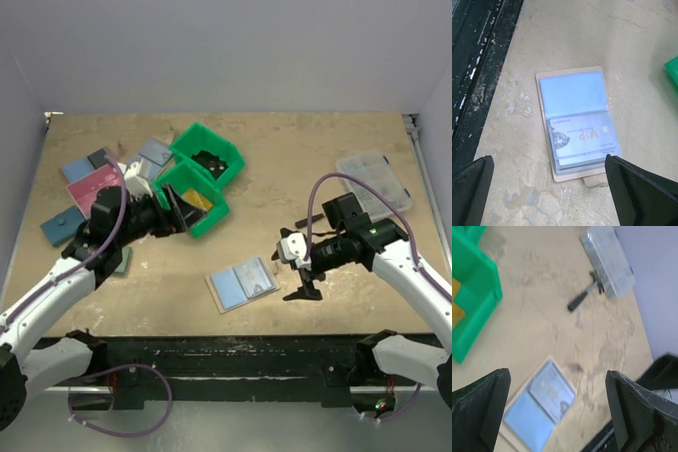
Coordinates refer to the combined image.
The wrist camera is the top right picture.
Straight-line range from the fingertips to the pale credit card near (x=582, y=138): 14.2 centimetres.
